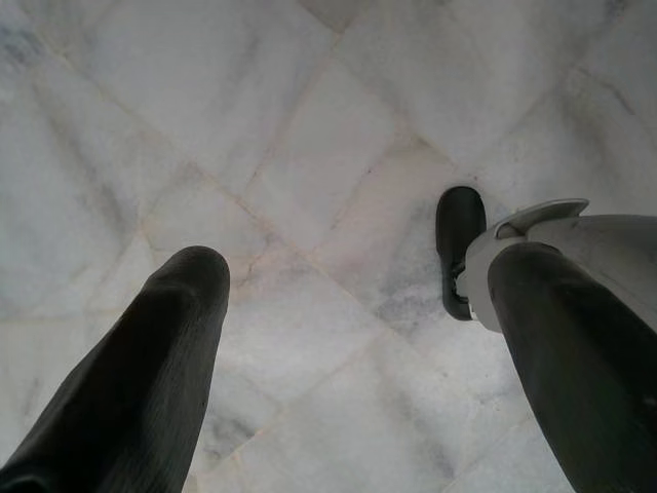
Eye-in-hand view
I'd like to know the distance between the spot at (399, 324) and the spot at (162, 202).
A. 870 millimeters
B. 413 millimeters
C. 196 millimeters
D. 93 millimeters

B

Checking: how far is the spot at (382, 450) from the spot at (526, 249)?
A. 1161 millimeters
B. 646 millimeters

B

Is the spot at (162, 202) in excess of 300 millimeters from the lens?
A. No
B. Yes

B

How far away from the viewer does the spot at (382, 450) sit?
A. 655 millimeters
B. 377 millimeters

A

